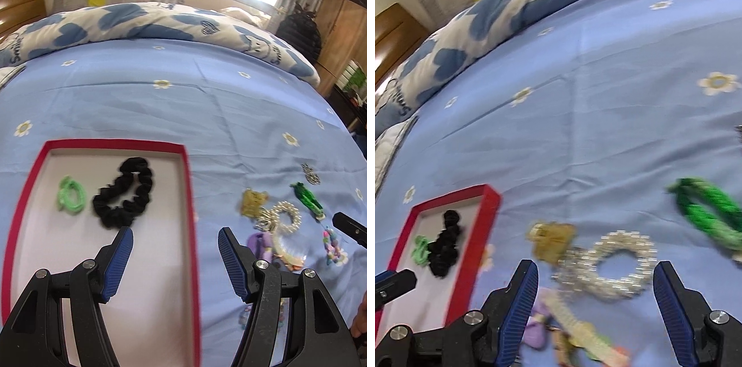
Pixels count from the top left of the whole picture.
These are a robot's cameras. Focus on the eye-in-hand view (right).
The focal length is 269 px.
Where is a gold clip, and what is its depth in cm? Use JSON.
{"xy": [550, 238], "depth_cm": 22.9}
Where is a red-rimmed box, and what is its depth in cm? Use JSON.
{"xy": [489, 215], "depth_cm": 29.8}
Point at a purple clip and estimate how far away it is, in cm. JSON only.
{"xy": [535, 329], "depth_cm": 18.7}
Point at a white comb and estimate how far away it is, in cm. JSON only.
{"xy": [588, 333], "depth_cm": 17.6}
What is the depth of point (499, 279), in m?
0.251
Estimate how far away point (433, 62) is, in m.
0.742
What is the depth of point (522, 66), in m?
0.534
